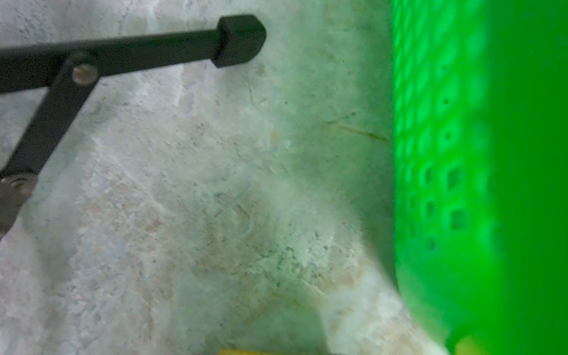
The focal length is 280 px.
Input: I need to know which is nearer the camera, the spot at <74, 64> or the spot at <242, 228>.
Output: Pretty sure it's the spot at <74, 64>.
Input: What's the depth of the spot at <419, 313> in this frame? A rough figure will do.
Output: I'd say 9 cm.
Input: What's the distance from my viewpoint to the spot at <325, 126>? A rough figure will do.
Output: That's 12 cm.
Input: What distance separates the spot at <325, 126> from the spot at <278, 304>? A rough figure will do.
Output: That's roughly 7 cm.
